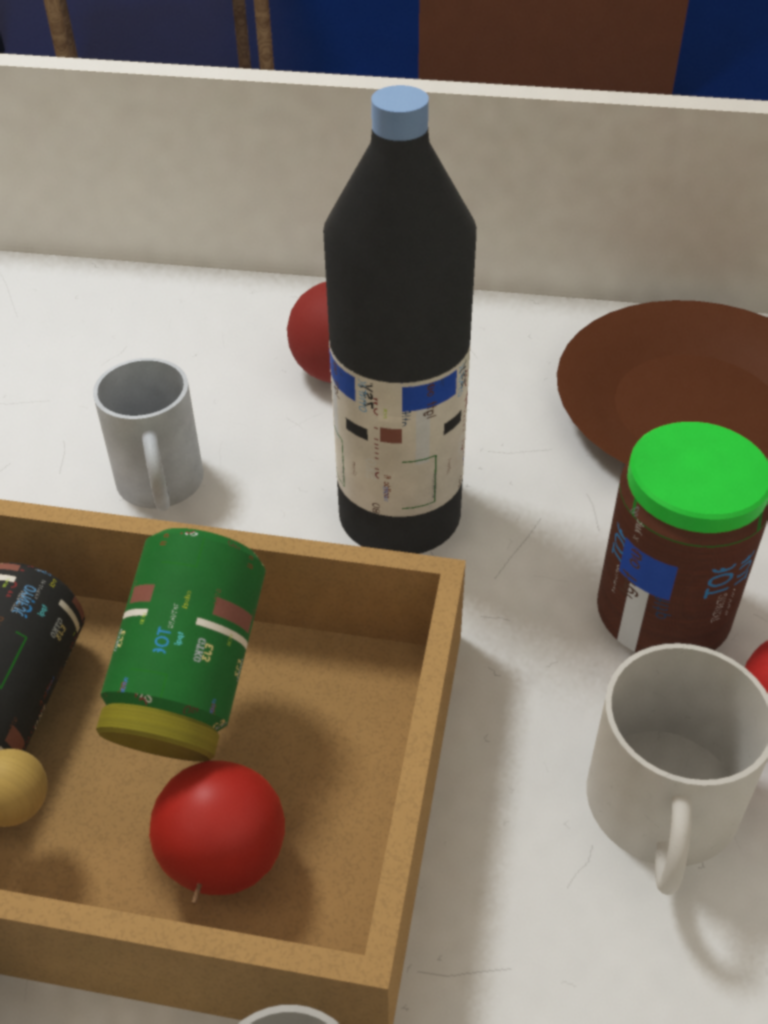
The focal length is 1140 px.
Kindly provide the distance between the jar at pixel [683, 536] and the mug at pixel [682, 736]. 12.8 cm.
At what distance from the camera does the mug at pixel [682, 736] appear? 68.5 cm.
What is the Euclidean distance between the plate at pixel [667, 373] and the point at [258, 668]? 42.1 cm.
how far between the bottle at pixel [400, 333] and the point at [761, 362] 39.9 cm.
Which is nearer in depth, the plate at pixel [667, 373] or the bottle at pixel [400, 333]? The bottle.
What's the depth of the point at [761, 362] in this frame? 92.2 cm.
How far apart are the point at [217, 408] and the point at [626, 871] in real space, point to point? 47.1 cm.
